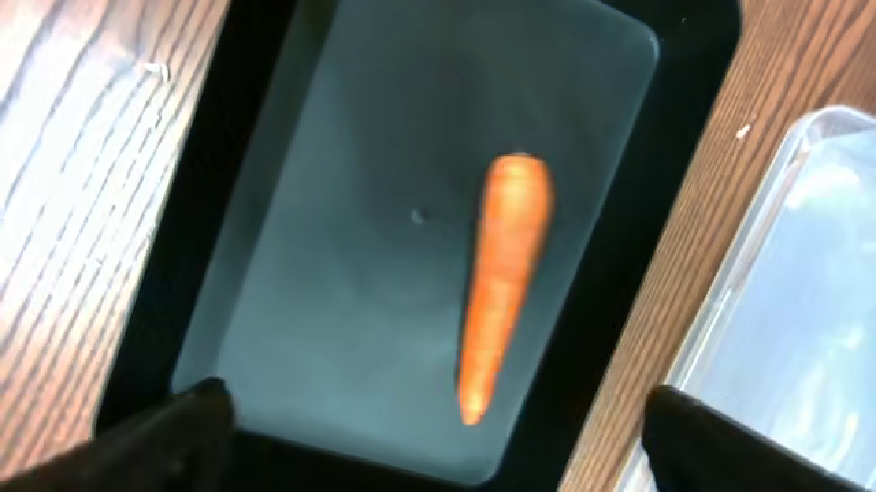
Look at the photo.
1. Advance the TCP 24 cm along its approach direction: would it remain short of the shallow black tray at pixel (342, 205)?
No.
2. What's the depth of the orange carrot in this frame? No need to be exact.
Somewhere near 21 cm.
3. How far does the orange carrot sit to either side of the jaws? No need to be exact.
About 3 cm right.
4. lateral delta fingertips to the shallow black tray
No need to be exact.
Something like 4 cm left.
